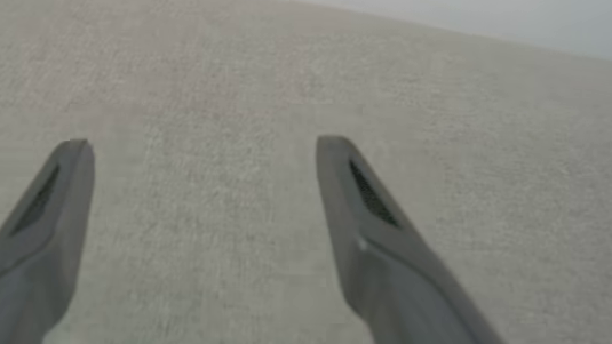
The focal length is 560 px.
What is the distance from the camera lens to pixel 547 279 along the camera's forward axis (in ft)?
0.78

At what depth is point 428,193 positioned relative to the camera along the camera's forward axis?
0.838 ft

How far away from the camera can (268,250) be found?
0.719 feet

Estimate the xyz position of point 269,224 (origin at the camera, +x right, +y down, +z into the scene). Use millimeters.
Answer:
(-15, 20, 226)

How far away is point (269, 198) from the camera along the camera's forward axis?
23.5 centimetres

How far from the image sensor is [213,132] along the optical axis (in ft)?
0.83

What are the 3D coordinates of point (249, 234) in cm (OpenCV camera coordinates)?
(-2.2, 2.4, 22.2)

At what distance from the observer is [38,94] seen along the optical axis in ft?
0.81

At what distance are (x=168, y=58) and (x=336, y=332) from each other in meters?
0.16

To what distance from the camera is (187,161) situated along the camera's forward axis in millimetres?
237

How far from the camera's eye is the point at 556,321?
0.747ft

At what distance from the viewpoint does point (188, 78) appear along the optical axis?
27.3 centimetres

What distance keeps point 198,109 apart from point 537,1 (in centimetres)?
48.4

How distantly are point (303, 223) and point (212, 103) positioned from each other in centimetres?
7.6

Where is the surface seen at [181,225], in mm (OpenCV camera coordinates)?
(-48, 20, 216)

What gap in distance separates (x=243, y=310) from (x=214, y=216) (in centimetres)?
3.8

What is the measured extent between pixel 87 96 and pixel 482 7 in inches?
18.97

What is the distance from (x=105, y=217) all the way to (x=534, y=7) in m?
0.55
